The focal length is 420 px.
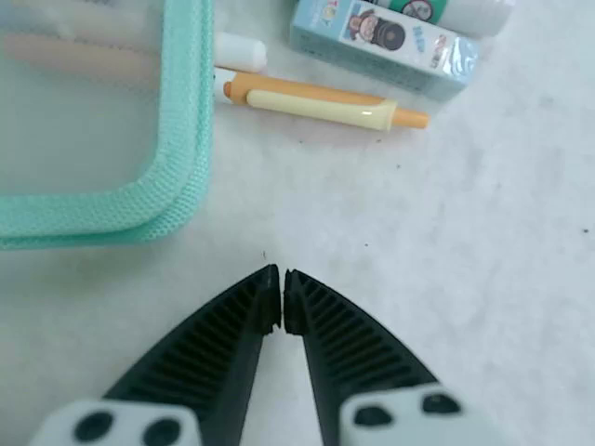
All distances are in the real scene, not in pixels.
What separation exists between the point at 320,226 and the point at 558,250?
0.101 meters

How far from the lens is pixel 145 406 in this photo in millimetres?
76

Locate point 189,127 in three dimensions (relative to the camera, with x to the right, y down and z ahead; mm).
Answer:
(-38, -31, 135)

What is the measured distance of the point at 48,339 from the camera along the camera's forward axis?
163 mm

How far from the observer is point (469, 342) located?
17.1 centimetres

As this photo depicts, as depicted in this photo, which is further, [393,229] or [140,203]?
[393,229]

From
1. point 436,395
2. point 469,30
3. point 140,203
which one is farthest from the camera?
point 469,30

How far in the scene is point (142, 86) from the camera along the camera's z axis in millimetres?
168

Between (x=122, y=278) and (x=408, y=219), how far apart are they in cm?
11.9

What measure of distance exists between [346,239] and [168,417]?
11.3 cm

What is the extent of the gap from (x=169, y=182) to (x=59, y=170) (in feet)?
0.207

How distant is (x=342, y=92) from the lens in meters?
0.166

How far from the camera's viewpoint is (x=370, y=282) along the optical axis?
172 mm

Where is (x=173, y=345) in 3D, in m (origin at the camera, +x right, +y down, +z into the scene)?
(-0.031, 0.029, 0.099)

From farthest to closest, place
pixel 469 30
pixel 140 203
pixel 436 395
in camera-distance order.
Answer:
pixel 469 30
pixel 140 203
pixel 436 395

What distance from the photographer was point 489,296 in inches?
6.84

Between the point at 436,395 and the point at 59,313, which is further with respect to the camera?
the point at 59,313

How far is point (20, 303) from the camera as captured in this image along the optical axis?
6.49 inches

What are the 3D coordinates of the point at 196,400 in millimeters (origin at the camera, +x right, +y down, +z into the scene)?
(-22, 35, 83)

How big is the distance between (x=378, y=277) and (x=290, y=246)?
39 millimetres

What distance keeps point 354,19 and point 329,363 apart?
132 millimetres

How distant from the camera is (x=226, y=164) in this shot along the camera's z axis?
0.577ft
